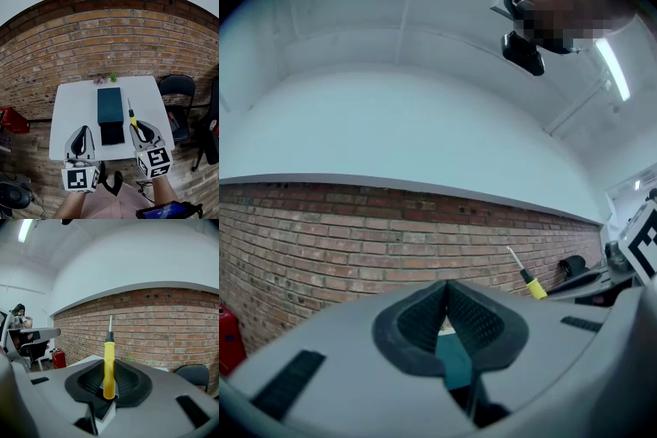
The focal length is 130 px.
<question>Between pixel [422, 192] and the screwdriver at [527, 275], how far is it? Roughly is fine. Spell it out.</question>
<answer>Sixty-one centimetres</answer>
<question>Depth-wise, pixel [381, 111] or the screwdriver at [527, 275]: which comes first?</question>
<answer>The screwdriver at [527, 275]</answer>
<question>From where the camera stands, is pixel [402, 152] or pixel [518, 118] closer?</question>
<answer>Pixel [402, 152]</answer>
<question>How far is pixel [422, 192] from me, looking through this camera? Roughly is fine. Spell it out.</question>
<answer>Sixty-eight centimetres</answer>
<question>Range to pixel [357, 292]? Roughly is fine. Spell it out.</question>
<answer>Forty-seven centimetres</answer>
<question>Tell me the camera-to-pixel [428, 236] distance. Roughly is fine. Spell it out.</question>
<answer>Sixty-three centimetres</answer>
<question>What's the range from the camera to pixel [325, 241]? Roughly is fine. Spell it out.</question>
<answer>Forty-nine centimetres</answer>
